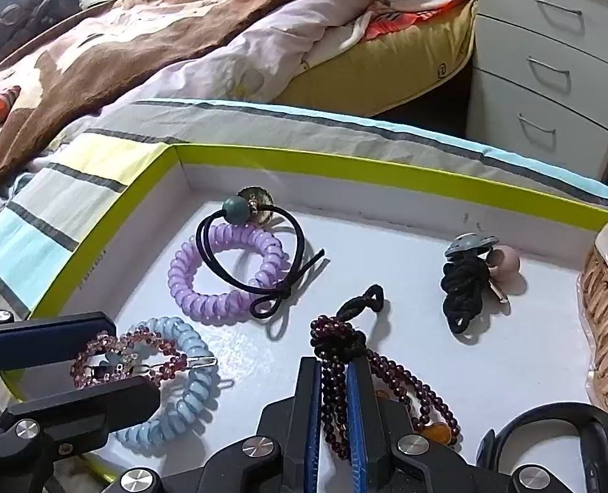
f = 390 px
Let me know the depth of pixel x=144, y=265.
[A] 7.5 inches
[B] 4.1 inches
A
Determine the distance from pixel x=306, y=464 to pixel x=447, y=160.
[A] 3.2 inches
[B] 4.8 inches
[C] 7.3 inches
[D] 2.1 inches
C
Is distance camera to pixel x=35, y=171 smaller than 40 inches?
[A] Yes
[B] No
A
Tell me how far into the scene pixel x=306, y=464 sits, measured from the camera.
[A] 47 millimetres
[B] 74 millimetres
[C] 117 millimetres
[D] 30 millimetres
B
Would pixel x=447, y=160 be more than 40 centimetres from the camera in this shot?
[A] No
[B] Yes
A
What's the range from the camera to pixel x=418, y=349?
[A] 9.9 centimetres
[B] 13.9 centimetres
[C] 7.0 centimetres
B
